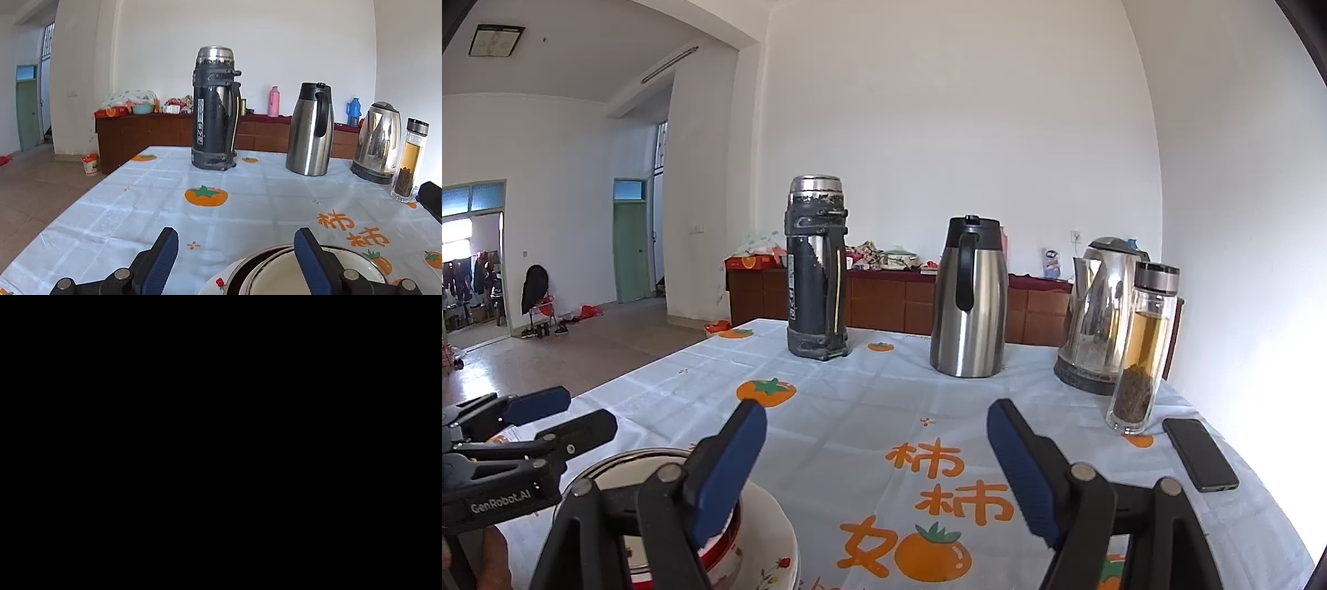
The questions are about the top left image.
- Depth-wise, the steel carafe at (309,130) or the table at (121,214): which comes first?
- The table
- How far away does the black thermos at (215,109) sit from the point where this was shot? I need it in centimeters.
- Approx. 52.5 cm
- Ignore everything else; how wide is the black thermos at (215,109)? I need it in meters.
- Approx. 0.127 m
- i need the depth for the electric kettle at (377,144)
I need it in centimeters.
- Approx. 54.8 cm
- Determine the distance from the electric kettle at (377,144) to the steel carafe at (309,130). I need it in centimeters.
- Approx. 23.8 cm
